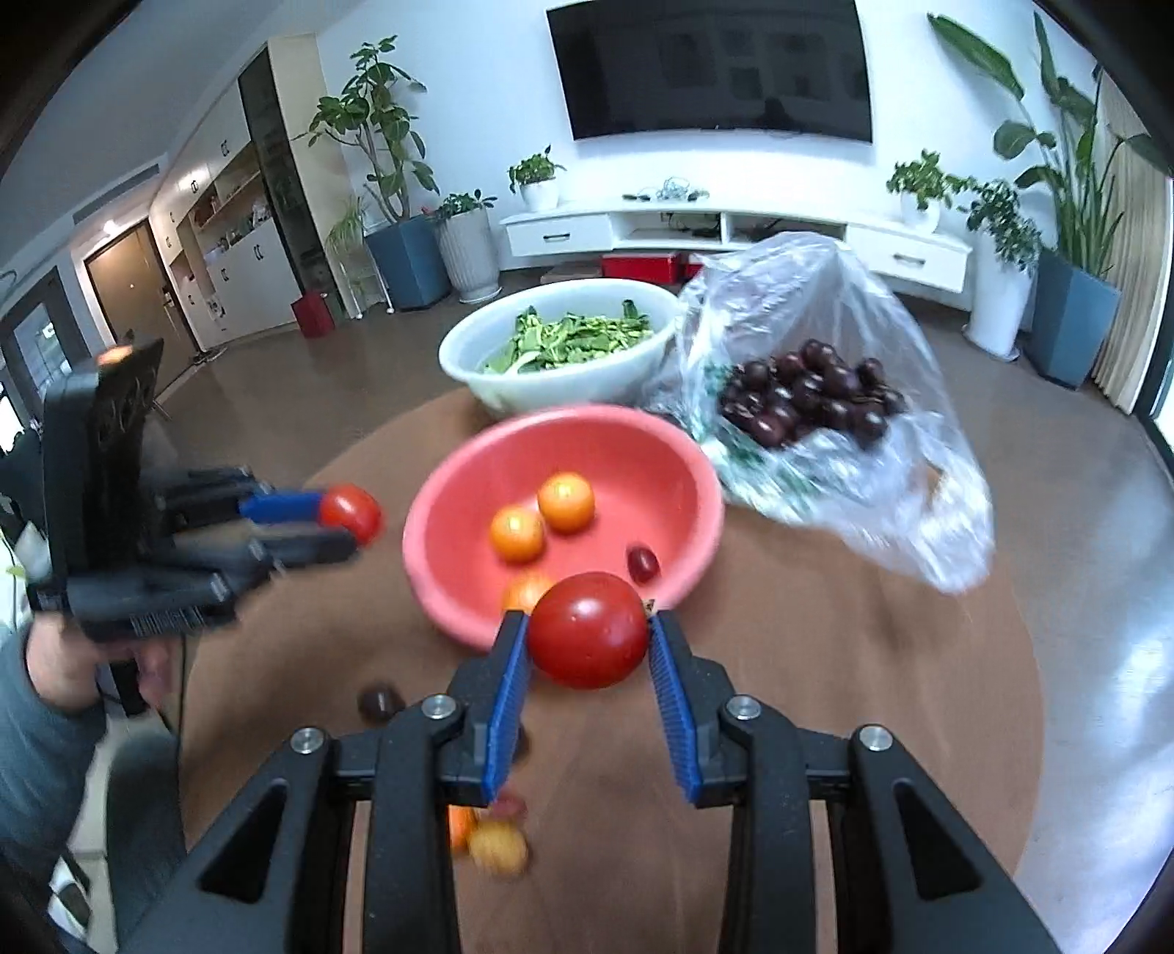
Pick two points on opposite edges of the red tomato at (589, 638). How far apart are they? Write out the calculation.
Real span ≈ 3.0 cm
Opposite edges: (569, 578), (605, 686)
Apparent span = √((605 - 569)² + (686 - 578)²) = 114 px
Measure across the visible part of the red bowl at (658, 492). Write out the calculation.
Real span ≈ 19.3 cm
Opposite edges: (403, 555), (719, 484)
Apparent span = √((719 - 403)² + (555 - 484)²) = 324 px
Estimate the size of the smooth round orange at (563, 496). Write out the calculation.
Real span ≈ 4.1 cm
Opposite edges: (554, 476), (580, 530)
Apparent span = √((580 - 554)² + (530 - 476)²) = 60 px
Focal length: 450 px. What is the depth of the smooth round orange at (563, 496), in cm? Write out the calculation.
Depth = focal length · real span / apparent span = 450 · 4.1 / 60 = 30.7 cm
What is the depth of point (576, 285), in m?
0.48
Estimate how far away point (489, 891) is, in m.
0.16
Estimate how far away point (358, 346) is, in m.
2.12
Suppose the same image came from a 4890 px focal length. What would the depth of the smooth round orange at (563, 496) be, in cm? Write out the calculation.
Depth = focal length · real span / apparent span = 4890 · 4.1 / 60 = 334.1 cm
